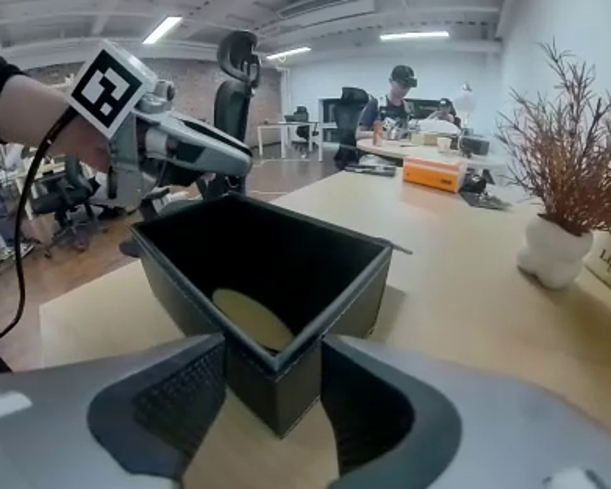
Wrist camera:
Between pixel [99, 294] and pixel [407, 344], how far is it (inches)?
Looks like 13.8 in.
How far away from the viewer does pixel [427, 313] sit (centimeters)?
Pixel [427, 313] sits about 24.1 cm away.
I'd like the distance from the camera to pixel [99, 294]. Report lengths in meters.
Looks like 0.229 m.
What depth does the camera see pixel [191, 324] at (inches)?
The camera is 6.3 in from pixel [191, 324].
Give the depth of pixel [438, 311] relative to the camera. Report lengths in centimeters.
I'd estimate 24.3 cm.
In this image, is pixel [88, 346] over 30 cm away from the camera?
No
